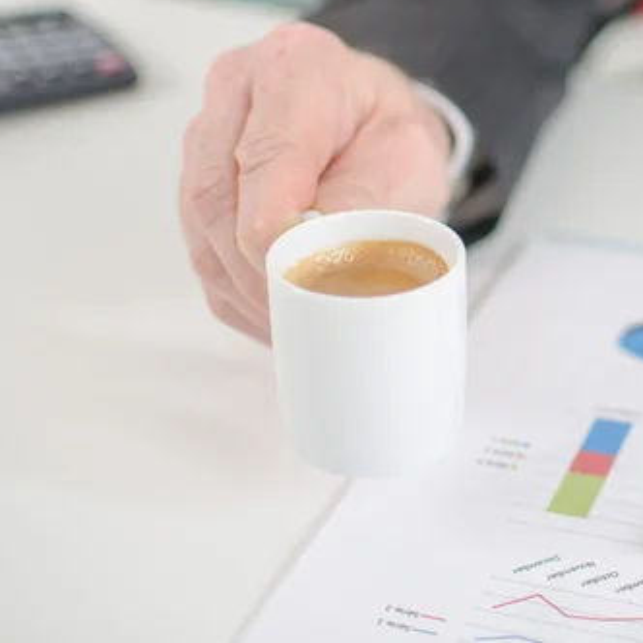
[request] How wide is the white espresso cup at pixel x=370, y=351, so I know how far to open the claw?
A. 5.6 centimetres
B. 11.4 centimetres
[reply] A
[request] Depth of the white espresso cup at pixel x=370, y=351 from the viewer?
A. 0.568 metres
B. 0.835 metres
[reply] A
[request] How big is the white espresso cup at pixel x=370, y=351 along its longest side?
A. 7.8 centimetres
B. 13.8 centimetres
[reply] A
